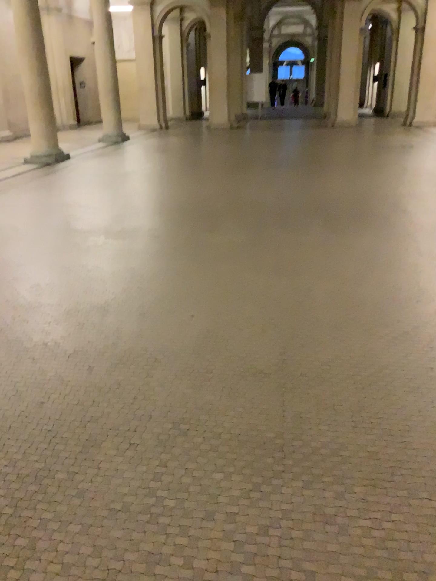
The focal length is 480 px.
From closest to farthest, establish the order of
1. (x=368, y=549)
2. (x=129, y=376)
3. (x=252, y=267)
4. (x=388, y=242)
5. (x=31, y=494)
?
1. (x=368, y=549)
2. (x=31, y=494)
3. (x=129, y=376)
4. (x=252, y=267)
5. (x=388, y=242)

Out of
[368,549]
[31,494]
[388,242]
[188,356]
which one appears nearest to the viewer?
[368,549]

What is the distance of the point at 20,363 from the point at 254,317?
4.74 feet

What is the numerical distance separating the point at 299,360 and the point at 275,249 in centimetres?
186

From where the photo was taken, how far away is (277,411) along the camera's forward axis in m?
2.27

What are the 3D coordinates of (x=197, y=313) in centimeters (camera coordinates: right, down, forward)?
(-13, 20, 325)

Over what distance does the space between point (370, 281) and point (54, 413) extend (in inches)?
97.2

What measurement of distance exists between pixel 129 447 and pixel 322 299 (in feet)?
6.05

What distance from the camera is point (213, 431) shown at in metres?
2.15

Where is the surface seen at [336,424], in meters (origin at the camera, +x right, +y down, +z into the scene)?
(0.54, 0.63, 2.18)

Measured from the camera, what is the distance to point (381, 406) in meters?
2.29

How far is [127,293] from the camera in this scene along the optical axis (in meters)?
3.59

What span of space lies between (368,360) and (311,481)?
3.19ft

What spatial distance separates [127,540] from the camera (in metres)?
1.65

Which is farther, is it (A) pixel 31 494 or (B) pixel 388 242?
(B) pixel 388 242

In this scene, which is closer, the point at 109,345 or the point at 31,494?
the point at 31,494

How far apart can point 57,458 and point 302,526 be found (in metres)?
1.03

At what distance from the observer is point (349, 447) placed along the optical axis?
2039 millimetres

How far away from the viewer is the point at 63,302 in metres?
3.46

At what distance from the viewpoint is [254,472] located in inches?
75.7

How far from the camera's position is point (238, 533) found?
5.46 feet

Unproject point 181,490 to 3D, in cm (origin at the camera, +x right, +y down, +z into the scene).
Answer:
(-14, 79, 184)

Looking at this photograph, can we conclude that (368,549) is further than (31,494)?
No
